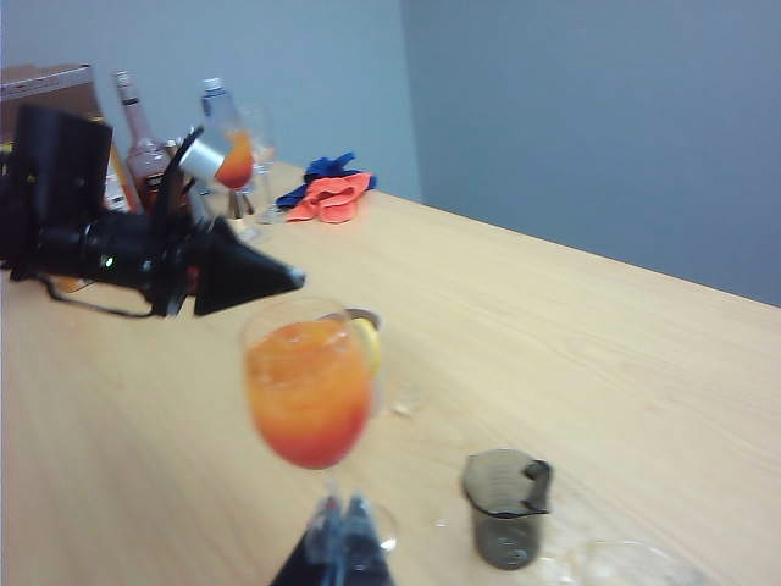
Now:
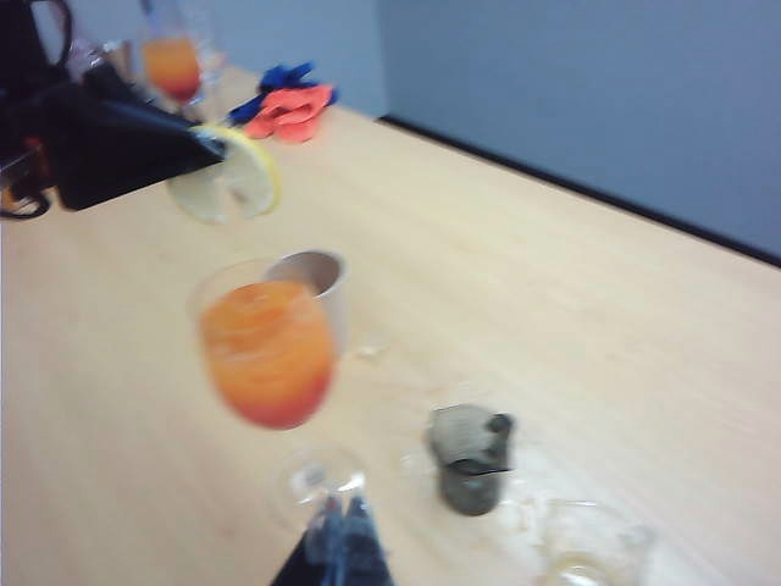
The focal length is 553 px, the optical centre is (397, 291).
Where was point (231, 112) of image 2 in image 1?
[279, 199]
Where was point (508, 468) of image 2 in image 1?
[546, 511]
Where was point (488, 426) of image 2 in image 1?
[526, 473]
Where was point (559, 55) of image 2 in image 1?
[587, 141]
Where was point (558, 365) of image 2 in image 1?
[595, 420]
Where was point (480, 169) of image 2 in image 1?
[511, 239]
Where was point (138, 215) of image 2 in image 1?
hidden
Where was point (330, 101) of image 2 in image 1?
[369, 186]
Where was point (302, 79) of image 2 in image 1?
[344, 168]
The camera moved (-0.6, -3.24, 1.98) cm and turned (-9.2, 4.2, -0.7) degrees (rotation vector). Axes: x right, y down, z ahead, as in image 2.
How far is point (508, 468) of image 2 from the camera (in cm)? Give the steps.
Match in image 1: (546, 511)
Lens distortion: small
Corrected for the turn = (546, 511) rotated by (9.2, -4.2, 0.7) degrees = (495, 412)
Disparity in y = 412 - 468 = -56 px
Pixels from centre = 412 - 291 = 121 px
Depth = (focal length · move down - pixels from centre · move ahead) / disparity = (553 · (-3.24) - 121 · 1.98) / (-56) = (-1791.72 - 239.58) / (-56) = -2031.3 / (-56) = 36.3 cm
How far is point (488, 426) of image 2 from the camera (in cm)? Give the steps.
Match in image 1: (526, 473)
Lens distortion: small
Corrected for the turn = (526, 473) rotated by (9.2, -4.2, 0.7) degrees = (478, 378)
Disparity in y = 378 - 426 = -48 px
Pixels from centre = 378 - 291 = 87 px
Depth = (focal length · move down - pixels from centre · move ahead) / disparity = (553 · (-3.24) - 87 · 1.98) / (-48) = (-1791.72 - 172.26) / (-48) = -1963.98 / (-48) = 40.9 cm
